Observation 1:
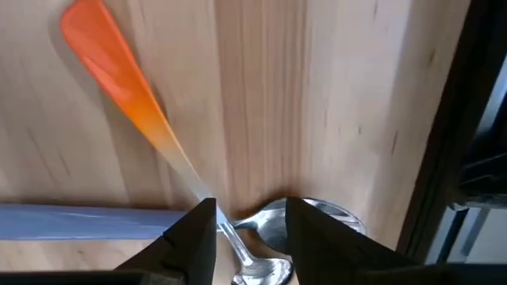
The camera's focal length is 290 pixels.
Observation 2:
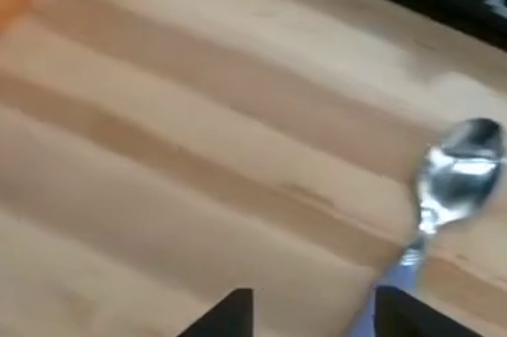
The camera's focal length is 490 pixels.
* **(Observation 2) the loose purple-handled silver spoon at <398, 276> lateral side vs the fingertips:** right
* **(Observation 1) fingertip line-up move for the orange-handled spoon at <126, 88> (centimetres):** left: 4.6, then up: 4.3
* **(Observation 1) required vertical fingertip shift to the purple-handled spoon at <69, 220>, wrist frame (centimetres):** down: 1.3
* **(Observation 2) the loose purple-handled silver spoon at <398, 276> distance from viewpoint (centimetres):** 22.1
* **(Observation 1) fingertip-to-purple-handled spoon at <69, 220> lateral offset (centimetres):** left: 7.9
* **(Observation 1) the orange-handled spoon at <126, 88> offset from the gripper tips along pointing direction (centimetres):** 1.1
